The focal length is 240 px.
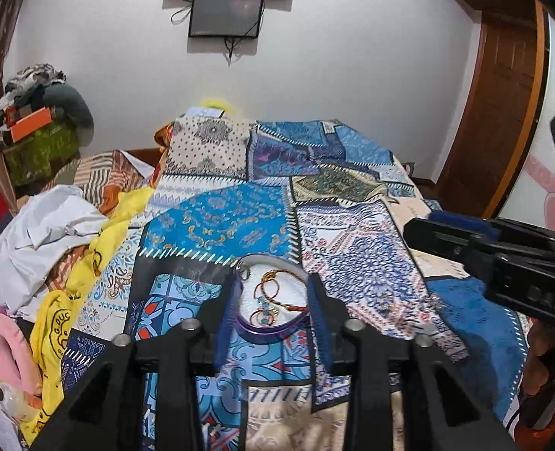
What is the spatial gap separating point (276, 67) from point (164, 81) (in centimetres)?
68.5

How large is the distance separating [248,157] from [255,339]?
51.1cm

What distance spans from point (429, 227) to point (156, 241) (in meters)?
0.307

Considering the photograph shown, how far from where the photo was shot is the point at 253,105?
134.2 cm

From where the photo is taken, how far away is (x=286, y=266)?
0.272m

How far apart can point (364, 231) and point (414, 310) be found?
15.2 cm

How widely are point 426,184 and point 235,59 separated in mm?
2099

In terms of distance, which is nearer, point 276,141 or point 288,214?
point 288,214

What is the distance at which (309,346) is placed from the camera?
0.723 ft

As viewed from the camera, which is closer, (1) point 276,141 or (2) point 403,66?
(1) point 276,141

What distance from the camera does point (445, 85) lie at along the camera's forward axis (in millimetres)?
1358

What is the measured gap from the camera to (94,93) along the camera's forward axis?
0.982 meters

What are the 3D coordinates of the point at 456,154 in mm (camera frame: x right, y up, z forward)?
(1669, 644, 1641)

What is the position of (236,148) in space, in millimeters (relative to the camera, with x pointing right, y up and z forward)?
(-110, 208, 606)

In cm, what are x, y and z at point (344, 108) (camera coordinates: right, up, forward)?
(47.2, 81.2, 145.0)

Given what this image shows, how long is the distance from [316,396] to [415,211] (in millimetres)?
425

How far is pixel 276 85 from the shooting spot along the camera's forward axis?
4.193 feet

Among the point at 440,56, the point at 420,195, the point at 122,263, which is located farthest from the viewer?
the point at 440,56

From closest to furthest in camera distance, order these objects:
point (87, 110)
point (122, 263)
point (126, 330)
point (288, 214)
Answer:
point (126, 330), point (122, 263), point (288, 214), point (87, 110)

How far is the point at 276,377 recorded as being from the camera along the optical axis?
0.622ft

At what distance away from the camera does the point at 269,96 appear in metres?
1.319

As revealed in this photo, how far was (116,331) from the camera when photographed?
0.722 ft

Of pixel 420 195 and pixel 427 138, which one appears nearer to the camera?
pixel 420 195
